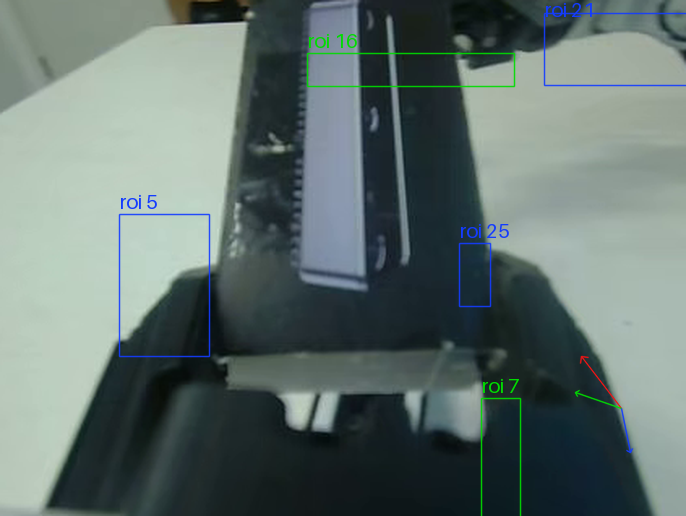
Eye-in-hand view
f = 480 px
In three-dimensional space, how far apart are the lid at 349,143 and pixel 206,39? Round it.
32 in.

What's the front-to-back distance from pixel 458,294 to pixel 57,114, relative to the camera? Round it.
21 in.

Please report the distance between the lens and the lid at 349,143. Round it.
4 in.

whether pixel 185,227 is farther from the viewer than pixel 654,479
Yes.

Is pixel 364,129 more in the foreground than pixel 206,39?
Yes.

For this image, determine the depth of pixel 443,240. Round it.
4 in.

